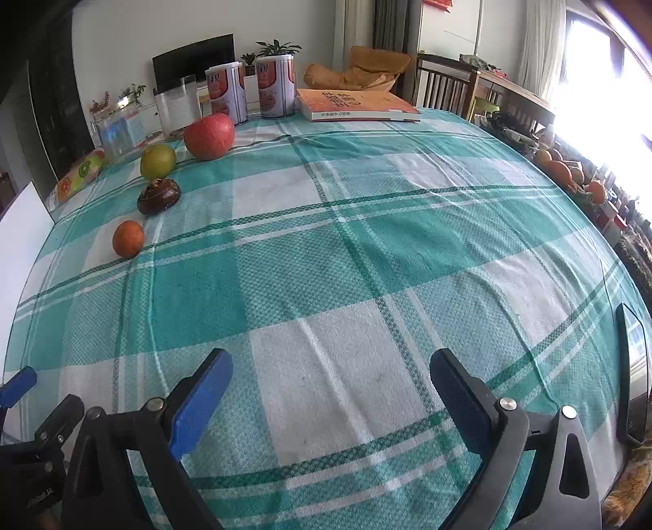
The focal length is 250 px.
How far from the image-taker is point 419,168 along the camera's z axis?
0.250 m

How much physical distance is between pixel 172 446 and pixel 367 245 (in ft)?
0.533

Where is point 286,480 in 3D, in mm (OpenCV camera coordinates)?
(-20, 91, 86)

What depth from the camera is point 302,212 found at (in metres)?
0.197

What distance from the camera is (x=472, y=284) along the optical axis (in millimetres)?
156

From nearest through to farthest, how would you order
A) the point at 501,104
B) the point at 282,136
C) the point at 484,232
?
the point at 484,232 → the point at 282,136 → the point at 501,104

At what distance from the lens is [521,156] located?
0.342 m

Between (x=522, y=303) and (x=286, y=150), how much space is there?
293 millimetres

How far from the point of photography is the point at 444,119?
422 mm

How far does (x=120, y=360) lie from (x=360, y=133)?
1.219ft

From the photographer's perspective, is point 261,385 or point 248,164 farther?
point 248,164

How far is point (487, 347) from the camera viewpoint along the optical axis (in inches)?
5.00

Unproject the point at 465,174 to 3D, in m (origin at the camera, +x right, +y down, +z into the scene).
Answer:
(0.166, -0.130, 0.255)

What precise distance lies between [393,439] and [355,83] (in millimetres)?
2093

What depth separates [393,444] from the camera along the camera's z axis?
0.325 ft

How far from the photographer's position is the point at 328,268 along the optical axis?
6.39 inches

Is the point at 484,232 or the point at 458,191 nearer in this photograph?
the point at 484,232

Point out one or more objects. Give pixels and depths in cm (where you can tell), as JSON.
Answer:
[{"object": "dark tablet", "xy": [634, 367]}, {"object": "book", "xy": [355, 106], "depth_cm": 34.5}]
